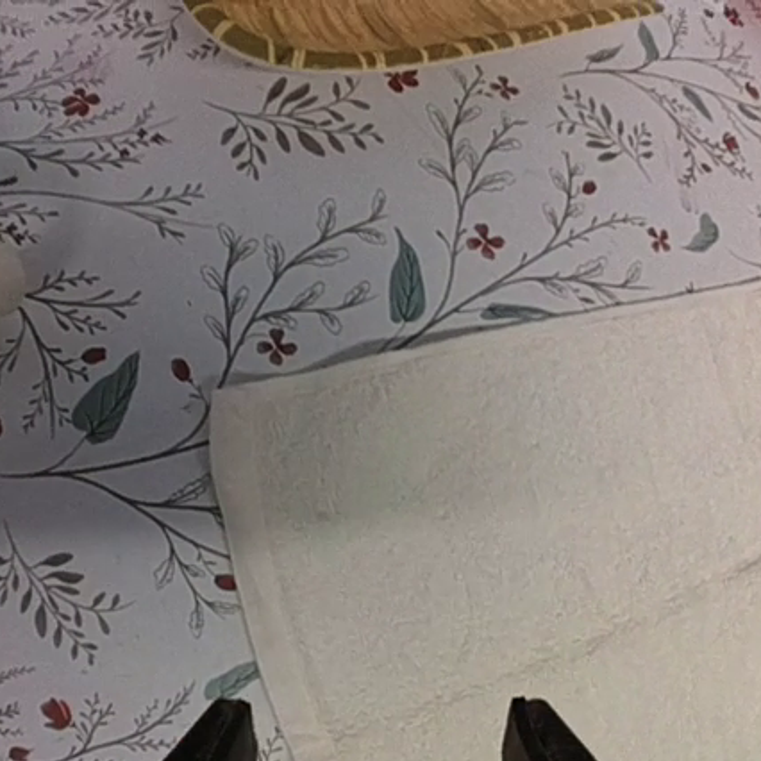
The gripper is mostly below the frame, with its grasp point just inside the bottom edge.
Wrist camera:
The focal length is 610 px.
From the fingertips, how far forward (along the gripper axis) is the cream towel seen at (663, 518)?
12.3 cm
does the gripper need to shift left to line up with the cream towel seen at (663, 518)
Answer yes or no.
no
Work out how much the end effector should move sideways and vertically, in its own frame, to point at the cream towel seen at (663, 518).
11.3 cm right and 4.4 cm down
